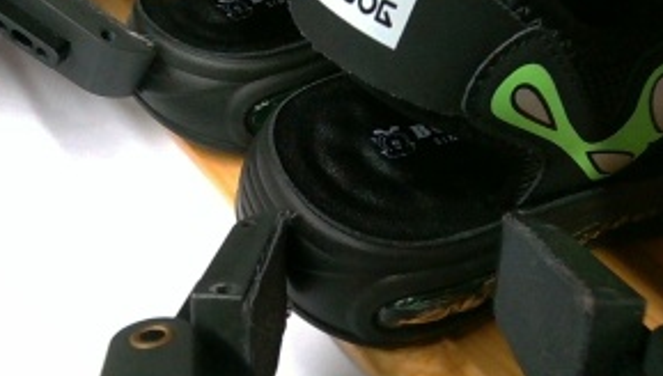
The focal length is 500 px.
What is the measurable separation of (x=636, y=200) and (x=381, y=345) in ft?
0.240

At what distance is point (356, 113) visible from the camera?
0.132 meters

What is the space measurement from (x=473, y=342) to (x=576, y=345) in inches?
2.01

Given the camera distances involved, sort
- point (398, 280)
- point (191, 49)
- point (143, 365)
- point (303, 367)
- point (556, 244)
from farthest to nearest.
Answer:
point (191, 49) → point (303, 367) → point (398, 280) → point (556, 244) → point (143, 365)

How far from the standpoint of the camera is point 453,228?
0.094 metres

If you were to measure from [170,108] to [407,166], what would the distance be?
8.0 cm

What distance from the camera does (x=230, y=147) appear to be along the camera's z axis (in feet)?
0.528

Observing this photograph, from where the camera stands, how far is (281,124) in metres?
0.111

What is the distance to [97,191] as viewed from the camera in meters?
0.166

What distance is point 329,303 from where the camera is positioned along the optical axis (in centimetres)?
9.4

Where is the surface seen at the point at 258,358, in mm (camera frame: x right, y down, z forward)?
(-11, 25, 71)

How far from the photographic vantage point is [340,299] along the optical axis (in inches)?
3.65

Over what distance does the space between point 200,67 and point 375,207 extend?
7.3 centimetres

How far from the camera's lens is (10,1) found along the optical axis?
126 mm

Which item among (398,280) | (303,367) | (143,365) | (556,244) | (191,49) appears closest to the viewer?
(143,365)

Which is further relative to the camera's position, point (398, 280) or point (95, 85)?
point (95, 85)

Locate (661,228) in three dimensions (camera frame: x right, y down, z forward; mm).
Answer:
(93, 11, 137)

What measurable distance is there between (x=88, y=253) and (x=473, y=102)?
0.120m

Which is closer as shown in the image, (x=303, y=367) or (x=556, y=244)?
(x=556, y=244)

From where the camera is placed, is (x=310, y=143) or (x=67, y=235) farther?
(x=67, y=235)

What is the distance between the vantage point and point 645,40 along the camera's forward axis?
9.9 centimetres

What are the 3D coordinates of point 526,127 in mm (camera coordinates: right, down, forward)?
(41, -13, 103)

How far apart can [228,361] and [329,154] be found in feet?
0.186
